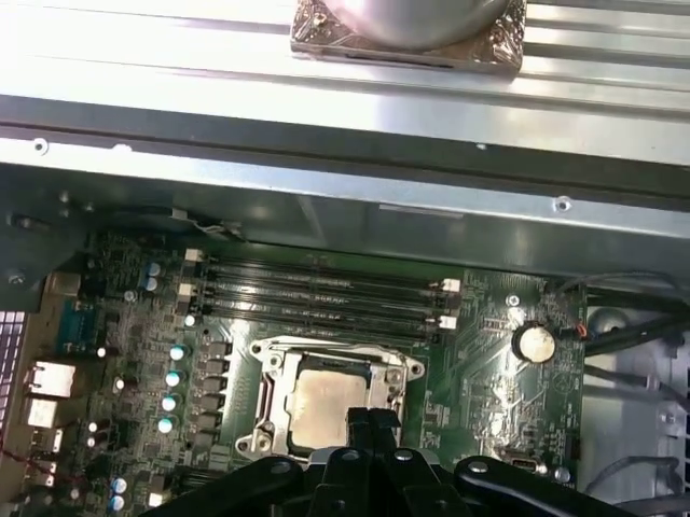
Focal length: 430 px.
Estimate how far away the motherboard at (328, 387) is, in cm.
25.3
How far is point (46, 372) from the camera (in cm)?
23.0
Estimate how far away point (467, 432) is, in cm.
24.8
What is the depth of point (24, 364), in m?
0.228
